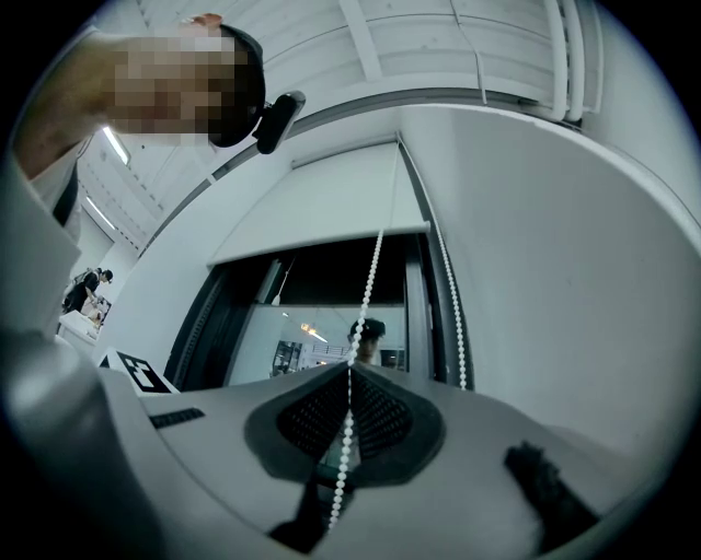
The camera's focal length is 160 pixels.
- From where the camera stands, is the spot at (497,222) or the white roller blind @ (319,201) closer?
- the spot at (497,222)
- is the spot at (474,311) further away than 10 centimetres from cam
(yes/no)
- yes
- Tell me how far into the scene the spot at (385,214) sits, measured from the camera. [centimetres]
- 36.1 centimetres
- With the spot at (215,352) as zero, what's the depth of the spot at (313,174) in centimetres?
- 27.5 centimetres
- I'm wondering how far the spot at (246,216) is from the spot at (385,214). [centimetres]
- 66.7 centimetres
